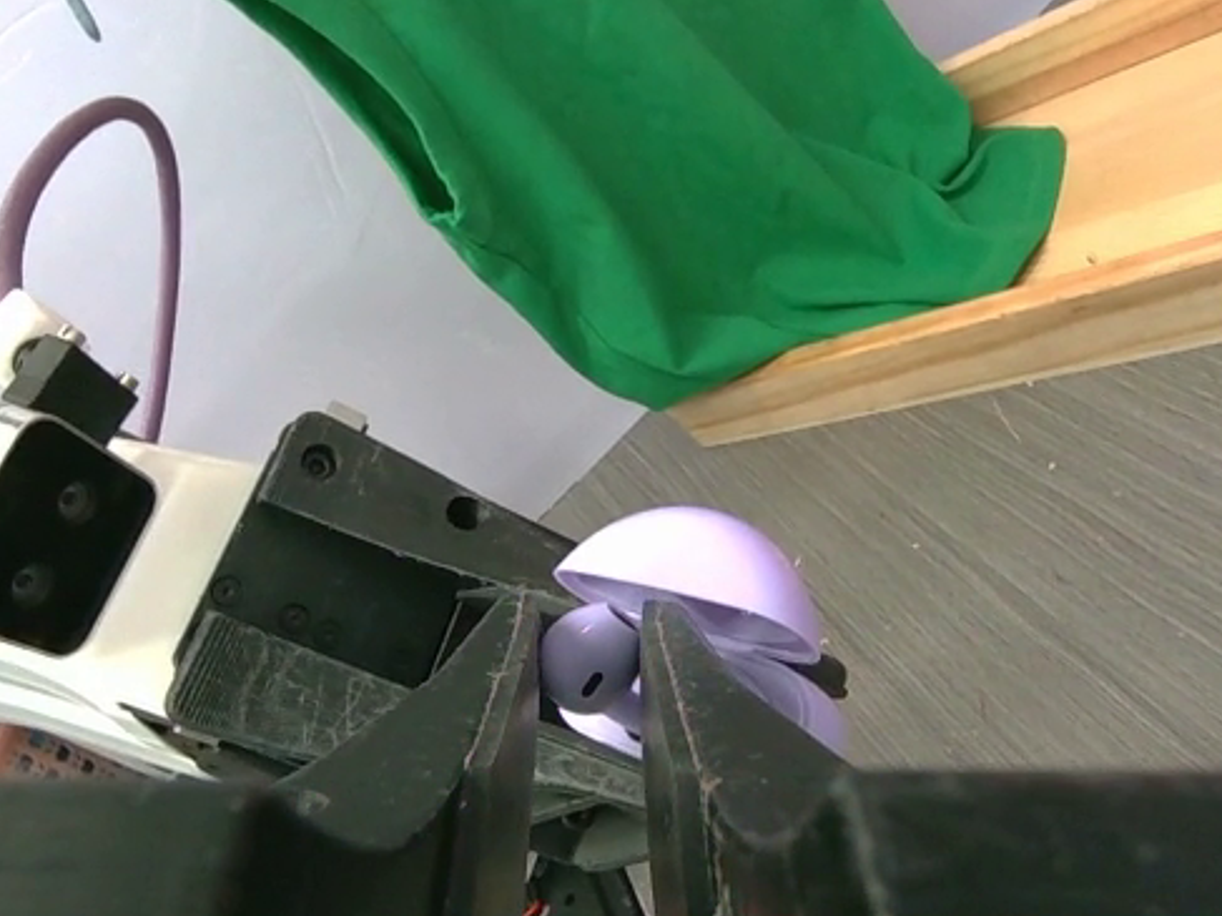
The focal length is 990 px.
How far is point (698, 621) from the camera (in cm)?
15.1
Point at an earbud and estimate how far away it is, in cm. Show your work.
Position in the image: (593, 648)
Edge pixels: (589, 606), (589, 713)
Span in the image = 713 - 606 = 107 px
True span ≈ 1.6 cm
Distance = focal length * true span / span in the image = 990 * 1.6 / 107 = 14.8 cm
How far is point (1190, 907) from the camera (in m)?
0.031
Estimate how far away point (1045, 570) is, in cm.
43.0
